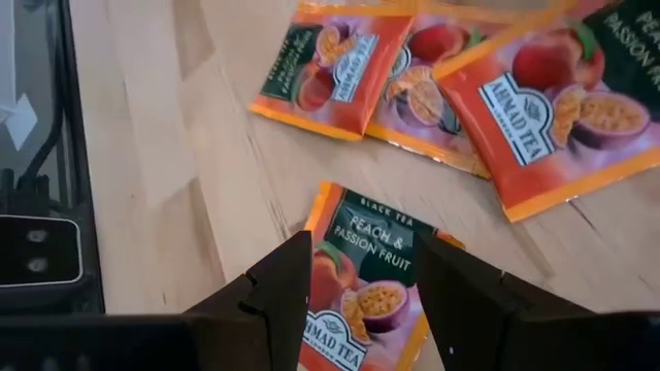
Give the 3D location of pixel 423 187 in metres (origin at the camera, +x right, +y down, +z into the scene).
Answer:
(0.035, 0.000, 0.135)

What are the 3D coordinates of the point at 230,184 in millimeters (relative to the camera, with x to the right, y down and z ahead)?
(-57, 0, 180)

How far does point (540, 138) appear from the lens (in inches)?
4.44

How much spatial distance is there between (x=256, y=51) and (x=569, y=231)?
0.177 m

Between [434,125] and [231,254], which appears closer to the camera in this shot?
[434,125]

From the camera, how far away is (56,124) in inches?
10.39

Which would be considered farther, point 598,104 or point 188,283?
point 188,283

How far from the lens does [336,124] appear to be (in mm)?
146

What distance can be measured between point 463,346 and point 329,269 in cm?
7.3

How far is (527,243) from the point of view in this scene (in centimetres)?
11.5

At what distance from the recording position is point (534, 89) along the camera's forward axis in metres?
0.115

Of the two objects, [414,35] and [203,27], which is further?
[203,27]

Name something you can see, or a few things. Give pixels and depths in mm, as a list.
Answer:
- loose tea sachet [360,277]: 134 mm

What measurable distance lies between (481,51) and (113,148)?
242 millimetres

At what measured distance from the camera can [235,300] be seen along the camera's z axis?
6.2 cm

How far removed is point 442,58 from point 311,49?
0.066 metres

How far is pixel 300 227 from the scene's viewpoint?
15.6 cm

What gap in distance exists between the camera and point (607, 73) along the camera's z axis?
0.355 feet
